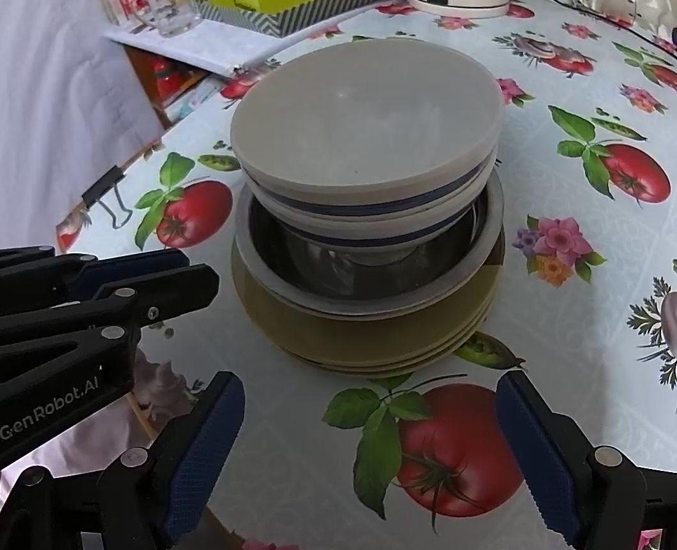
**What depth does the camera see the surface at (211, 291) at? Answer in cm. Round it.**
16 centimeters

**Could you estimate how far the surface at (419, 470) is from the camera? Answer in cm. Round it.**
17 centimeters

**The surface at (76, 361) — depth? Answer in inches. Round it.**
3 inches

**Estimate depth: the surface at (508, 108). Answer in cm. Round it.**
30 centimeters

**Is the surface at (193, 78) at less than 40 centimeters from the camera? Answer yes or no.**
no

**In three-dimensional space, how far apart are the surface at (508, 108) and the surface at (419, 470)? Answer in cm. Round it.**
29 centimeters

